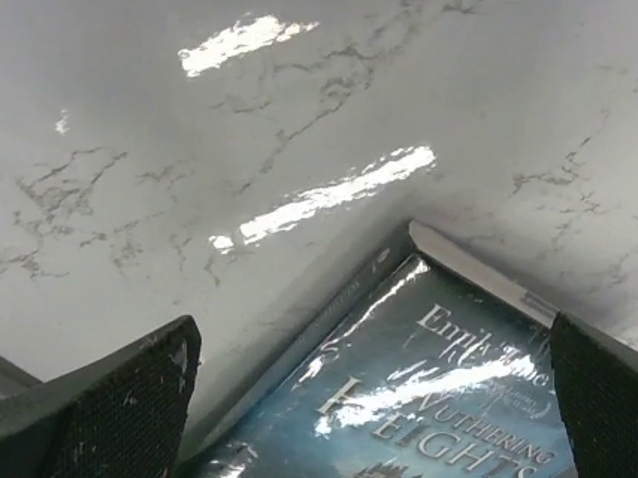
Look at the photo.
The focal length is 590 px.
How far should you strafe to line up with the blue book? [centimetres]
right: 1.5cm
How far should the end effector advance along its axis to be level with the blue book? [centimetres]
1.3cm
